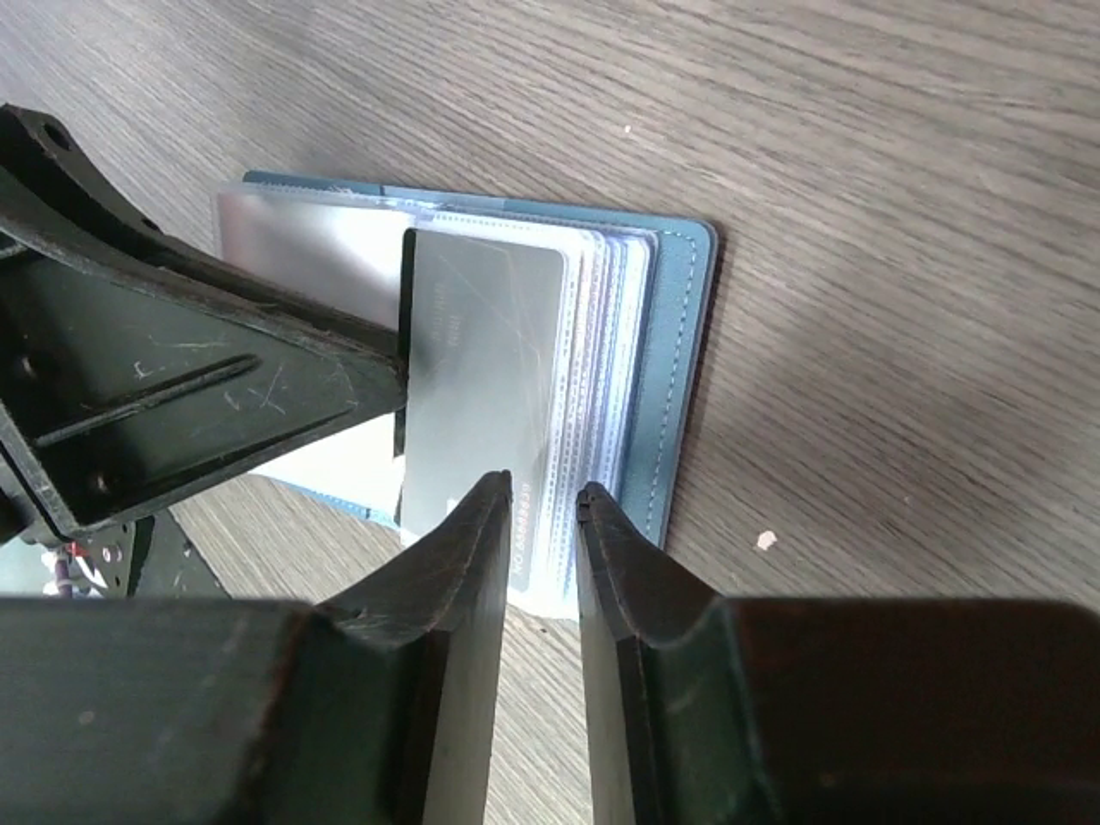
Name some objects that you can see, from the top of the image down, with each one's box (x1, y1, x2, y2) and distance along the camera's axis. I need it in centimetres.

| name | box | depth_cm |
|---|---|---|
| blue card holder | [244, 170, 718, 545] | 14.2 |
| gray plastic card | [400, 232, 565, 591] | 16.5 |

